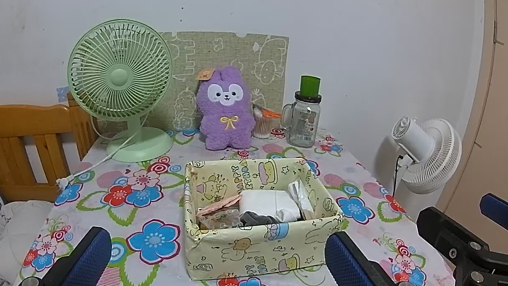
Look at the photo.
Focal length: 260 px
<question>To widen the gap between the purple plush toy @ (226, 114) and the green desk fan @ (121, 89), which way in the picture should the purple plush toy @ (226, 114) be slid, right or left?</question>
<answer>right</answer>
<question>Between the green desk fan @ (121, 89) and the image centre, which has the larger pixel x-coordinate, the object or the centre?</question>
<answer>the centre</answer>
